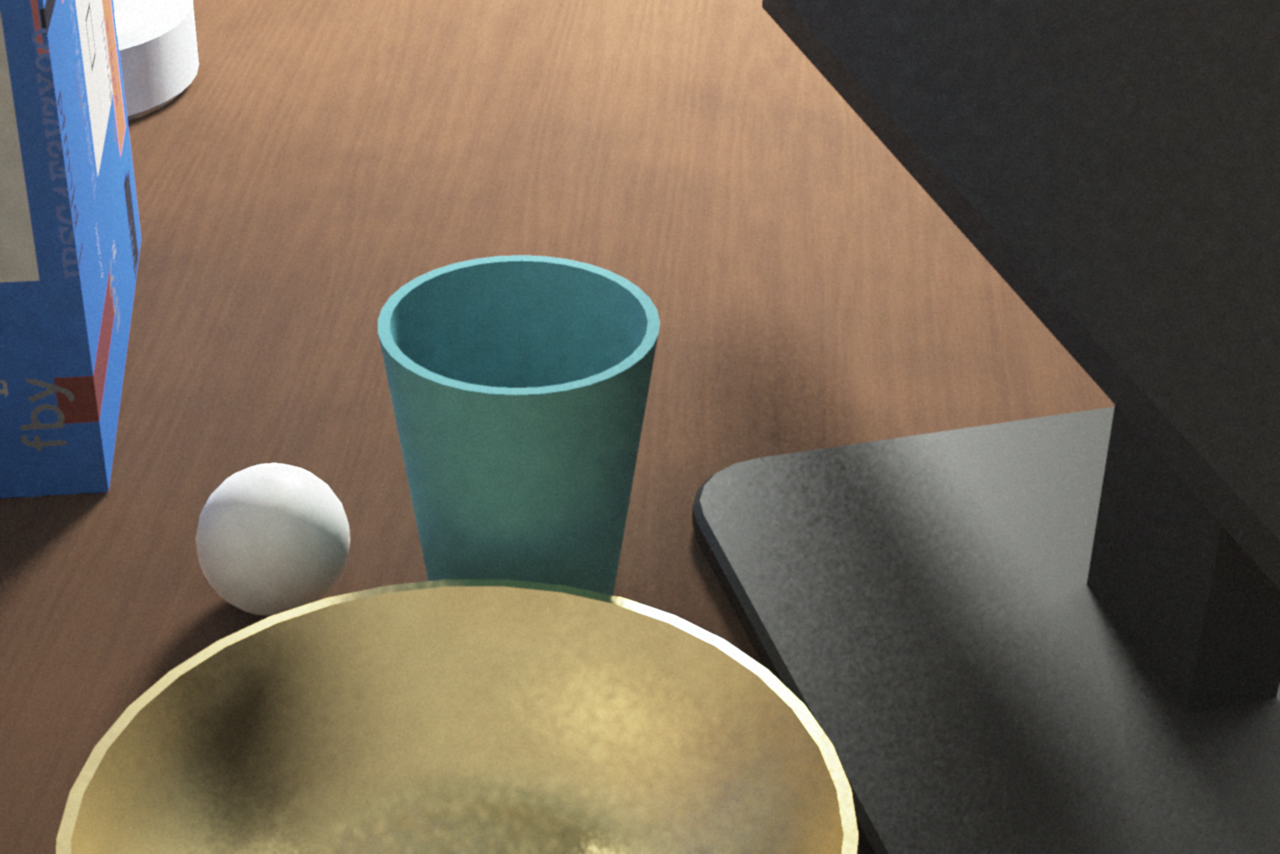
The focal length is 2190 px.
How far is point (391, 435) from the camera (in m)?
0.656
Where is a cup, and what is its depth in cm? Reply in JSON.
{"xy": [520, 447], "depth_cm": 52.8}
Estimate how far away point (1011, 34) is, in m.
0.558
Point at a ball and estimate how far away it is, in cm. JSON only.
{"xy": [272, 539], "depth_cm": 55.6}
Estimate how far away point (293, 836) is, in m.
0.502
